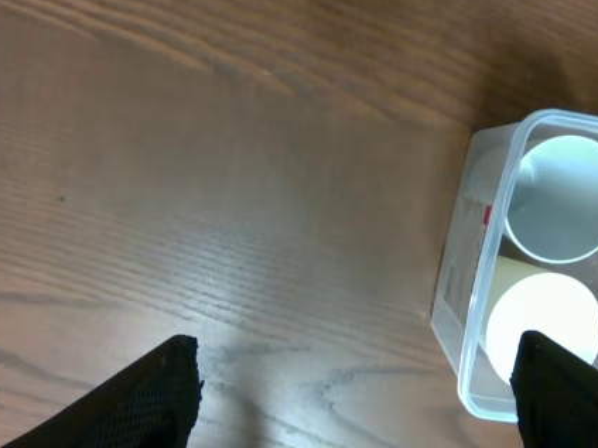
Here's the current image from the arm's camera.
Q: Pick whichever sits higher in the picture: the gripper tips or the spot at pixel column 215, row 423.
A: the gripper tips
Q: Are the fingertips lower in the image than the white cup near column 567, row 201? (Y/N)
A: Y
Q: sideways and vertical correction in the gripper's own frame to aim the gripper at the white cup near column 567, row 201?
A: right by 15.1 cm and down by 7.0 cm
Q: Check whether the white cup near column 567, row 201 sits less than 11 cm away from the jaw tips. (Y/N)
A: N
